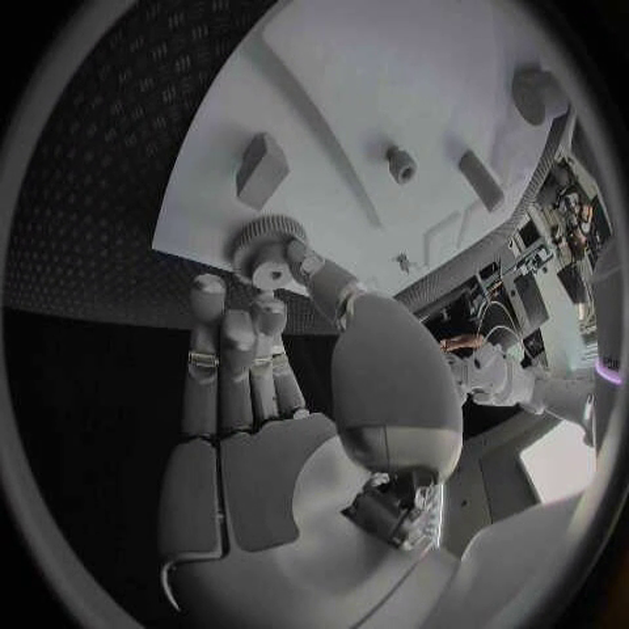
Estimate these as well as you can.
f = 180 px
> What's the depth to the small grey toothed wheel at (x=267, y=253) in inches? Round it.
4 inches
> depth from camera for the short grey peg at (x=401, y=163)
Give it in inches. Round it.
3 inches
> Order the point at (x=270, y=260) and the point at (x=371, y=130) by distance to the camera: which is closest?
the point at (x=371, y=130)
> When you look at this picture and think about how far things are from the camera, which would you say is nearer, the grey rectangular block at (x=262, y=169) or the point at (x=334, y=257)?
the grey rectangular block at (x=262, y=169)
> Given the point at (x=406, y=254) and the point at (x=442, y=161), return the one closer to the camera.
the point at (x=442, y=161)
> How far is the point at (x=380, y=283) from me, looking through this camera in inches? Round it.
11 inches
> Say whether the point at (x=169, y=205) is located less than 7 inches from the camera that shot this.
yes
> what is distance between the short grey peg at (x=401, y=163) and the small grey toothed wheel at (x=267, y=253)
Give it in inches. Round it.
3 inches
